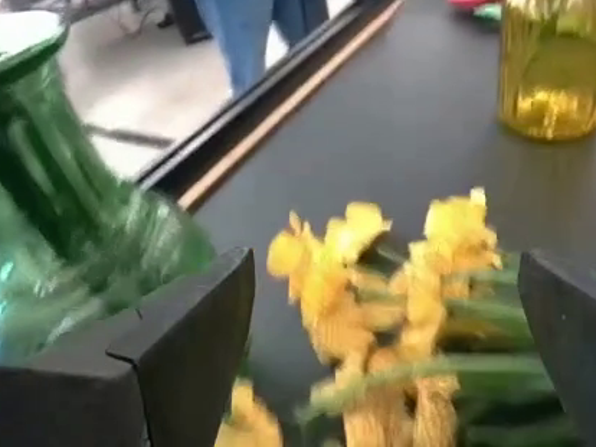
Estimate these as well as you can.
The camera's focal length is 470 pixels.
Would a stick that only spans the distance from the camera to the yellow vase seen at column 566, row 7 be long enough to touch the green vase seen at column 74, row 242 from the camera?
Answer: Yes.
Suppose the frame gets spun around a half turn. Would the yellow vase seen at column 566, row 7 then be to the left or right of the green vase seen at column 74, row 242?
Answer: Left.
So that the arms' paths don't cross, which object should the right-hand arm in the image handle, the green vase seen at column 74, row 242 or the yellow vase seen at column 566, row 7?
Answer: The yellow vase.
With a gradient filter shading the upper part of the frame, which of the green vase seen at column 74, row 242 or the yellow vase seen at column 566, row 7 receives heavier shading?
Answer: The yellow vase.
